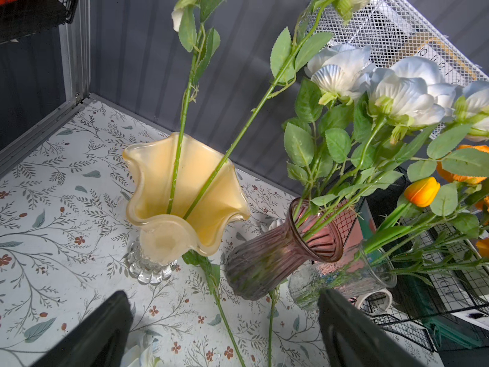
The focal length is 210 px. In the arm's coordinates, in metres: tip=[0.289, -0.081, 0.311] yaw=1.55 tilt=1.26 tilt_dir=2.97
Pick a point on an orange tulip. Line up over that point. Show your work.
Orange tulip: pixel (421, 191)
Going straight down, the gripper lands at: (134, 362)
Offset right in the picture ≈ 0.334 m
Offset up in the picture ≈ 0.180 m
Picture right, in the arm's axes = (cos(yaw), sin(yaw)) = (cos(1.55), sin(1.55)) = (0.021, 1.000)
Picture up, in the arm's axes = (-sin(yaw), cos(yaw)) = (-1.000, 0.021)
Move = offset right × picture right + offset up × picture up = 0.334 × (0.021, 1.000) + 0.180 × (-1.000, 0.021) = (-0.173, 0.338) m
New position = tip + move = (0.289, -0.081) + (-0.173, 0.338) = (0.116, 0.257) m
Length of the move = √((-0.173)² + 0.338²) = 0.380 m
Already lined up (within 0.02 m)? 0.380 ≥ 0.02, so no
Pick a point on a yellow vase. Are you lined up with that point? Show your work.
Yellow vase: pixel (170, 235)
Going straight down, the gripper lands at: (134, 362)
Offset right in the picture ≈ -0.014 m (as if seen from straight overhead; perspective puts the point's pixel right of the landing spot)
Offset up in the picture ≈ 0.080 m
Picture right, in the arm's axes = (cos(yaw), sin(yaw)) = (cos(1.55), sin(1.55)) = (0.021, 1.000)
Picture up, in the arm's axes = (-sin(yaw), cos(yaw)) = (-1.000, 0.021)
Move = offset right × picture right + offset up × picture up = -0.014 × (0.021, 1.000) + 0.080 × (-1.000, 0.021) = (-0.080, -0.012) m
New position = tip + move = (0.289, -0.081) + (-0.080, -0.012) = (0.209, -0.093) m
Length of the move = √((-0.080)² + (-0.012)²) = 0.081 m
Lined up (within 0.02 m)? 0.081 ≥ 0.02, so no
